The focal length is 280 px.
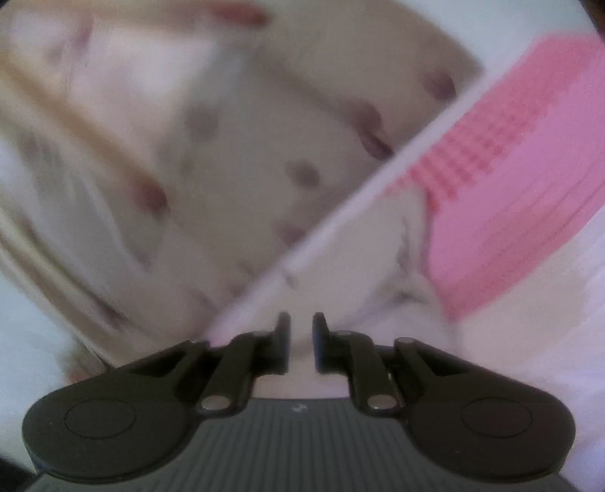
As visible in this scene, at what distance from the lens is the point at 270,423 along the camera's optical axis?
0.165ft

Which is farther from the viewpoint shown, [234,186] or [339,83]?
[234,186]

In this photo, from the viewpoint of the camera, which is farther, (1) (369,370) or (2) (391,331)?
(2) (391,331)

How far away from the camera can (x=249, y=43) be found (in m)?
0.357

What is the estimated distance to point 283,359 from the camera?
0.088m

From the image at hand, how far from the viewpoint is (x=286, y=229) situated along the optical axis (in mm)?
629

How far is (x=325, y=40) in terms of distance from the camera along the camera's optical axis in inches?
14.24

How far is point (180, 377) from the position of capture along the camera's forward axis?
0.063 metres

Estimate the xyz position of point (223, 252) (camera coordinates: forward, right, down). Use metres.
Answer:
(0.682, -0.198, -0.003)

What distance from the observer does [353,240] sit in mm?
393

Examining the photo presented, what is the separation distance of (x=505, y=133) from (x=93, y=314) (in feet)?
4.043

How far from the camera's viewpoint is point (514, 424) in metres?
0.040

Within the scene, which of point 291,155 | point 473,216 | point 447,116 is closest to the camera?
point 473,216

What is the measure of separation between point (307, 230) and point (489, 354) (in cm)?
50.3

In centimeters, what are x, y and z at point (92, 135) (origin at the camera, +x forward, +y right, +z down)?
(48.6, -49.6, -27.7)

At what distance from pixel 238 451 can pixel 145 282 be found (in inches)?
34.72

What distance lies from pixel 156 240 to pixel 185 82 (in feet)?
1.384

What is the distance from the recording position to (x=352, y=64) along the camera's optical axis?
0.380m

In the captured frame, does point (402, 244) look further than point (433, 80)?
No

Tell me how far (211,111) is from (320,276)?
374 millimetres

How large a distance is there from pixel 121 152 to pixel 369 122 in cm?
52.7

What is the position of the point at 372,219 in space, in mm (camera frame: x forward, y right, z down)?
(375, 94, -46)

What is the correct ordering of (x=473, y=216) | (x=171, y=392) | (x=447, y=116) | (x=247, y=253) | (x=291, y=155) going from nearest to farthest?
(x=171, y=392) → (x=473, y=216) → (x=447, y=116) → (x=291, y=155) → (x=247, y=253)
